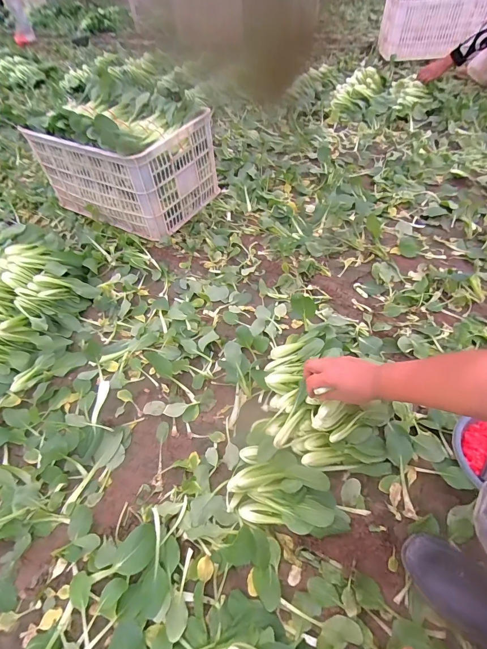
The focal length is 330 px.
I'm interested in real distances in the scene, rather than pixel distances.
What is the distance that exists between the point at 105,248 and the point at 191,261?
315 millimetres

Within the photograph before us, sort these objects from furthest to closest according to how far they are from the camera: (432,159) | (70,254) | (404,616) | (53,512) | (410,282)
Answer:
(432,159) → (70,254) → (410,282) → (53,512) → (404,616)

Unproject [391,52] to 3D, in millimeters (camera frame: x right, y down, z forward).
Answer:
(926, -1702, 2079)

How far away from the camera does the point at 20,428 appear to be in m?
0.756

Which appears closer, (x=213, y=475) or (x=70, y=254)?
(x=213, y=475)

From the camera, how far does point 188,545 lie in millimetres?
603

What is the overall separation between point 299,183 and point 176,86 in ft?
3.835

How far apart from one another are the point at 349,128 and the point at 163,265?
116.5 cm

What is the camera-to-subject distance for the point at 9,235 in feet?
3.473

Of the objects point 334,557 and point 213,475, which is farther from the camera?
point 213,475

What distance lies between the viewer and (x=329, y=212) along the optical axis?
46.20 inches

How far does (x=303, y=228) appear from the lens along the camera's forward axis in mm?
1145

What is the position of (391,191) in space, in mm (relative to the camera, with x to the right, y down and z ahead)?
(550, -495, 1239)

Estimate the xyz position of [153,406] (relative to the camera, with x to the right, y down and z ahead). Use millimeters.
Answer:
(-219, 199, 806)

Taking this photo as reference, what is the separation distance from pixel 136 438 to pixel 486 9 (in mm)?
2824

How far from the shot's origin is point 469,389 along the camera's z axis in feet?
1.282

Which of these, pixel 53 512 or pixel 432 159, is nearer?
pixel 53 512

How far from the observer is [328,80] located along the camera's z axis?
1.771 m

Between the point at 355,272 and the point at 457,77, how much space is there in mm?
1607

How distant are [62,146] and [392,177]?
1171 mm

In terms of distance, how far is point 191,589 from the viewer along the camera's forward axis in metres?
0.568

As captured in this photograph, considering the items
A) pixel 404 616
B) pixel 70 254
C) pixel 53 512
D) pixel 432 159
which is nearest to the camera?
pixel 404 616

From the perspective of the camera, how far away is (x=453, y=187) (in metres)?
1.214
